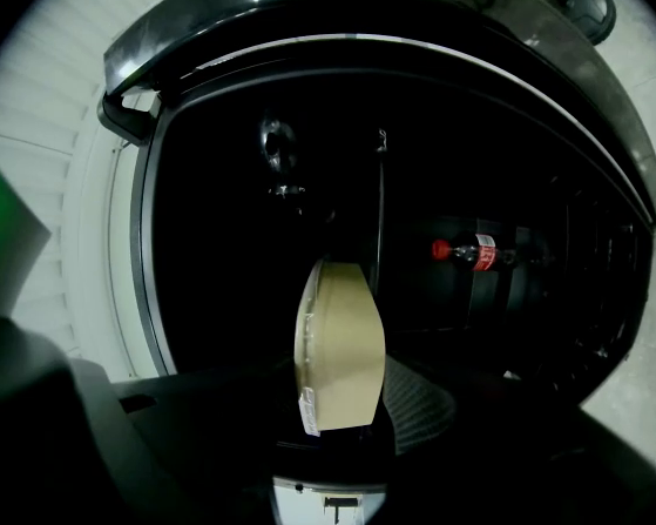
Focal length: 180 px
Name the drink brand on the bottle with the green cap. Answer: The bottle's cap is red, not green.
Estimate the distance between the camera and the beige container near column 339, row 348. Answer in a sentence. Answer: The camera sees the beige container near column 339, row 348 at a depth of 3.6 inches.
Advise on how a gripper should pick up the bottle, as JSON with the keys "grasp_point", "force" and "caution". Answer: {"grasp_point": "around the middle of the body", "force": "gentle but firm", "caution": "avoid squeezing hard enough to crush it or twisting the cap"}
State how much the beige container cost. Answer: Can't tell from the photo.
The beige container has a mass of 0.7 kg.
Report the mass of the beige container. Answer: The beige container has a mass of 0.7 kg.
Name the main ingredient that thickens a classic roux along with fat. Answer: Flour.
